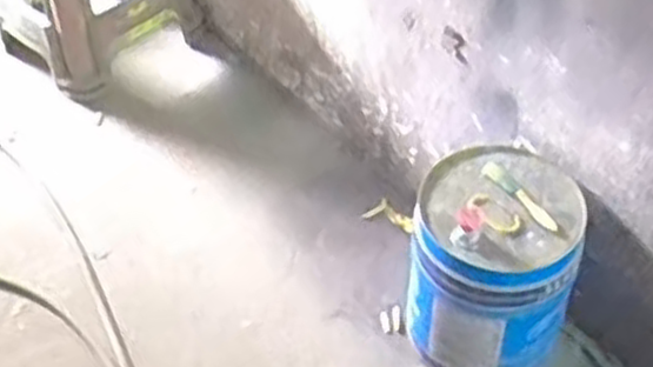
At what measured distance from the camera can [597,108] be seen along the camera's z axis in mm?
1407

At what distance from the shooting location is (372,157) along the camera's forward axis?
205.4cm

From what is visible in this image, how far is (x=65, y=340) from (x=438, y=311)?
71.3cm

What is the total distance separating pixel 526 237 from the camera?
1456 millimetres

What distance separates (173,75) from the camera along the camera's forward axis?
7.893 feet

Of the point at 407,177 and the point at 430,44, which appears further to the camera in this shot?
the point at 407,177

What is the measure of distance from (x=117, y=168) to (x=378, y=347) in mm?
759

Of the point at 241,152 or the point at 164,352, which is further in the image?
the point at 241,152

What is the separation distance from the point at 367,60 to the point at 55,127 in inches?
31.35

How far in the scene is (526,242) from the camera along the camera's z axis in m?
1.454

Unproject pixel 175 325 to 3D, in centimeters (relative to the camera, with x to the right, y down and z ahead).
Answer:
(-29.1, 27.4, 176.0)

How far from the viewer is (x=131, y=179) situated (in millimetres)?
2047

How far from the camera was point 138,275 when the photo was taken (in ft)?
6.040

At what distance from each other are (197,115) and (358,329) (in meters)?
0.664

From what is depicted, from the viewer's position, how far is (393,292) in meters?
1.791

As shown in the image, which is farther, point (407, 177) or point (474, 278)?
point (407, 177)

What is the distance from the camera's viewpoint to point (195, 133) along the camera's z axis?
213.0 cm

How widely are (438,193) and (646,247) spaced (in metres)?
0.352

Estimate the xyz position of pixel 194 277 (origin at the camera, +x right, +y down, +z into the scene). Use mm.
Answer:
(-269, 191, 1862)

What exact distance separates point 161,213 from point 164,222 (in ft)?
0.085

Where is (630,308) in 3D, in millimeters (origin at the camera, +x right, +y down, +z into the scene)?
(528, 218, 1560)

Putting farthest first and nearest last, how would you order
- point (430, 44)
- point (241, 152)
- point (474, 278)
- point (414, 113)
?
point (241, 152) > point (414, 113) > point (430, 44) > point (474, 278)

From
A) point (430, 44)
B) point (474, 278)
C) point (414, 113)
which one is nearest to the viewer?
point (474, 278)
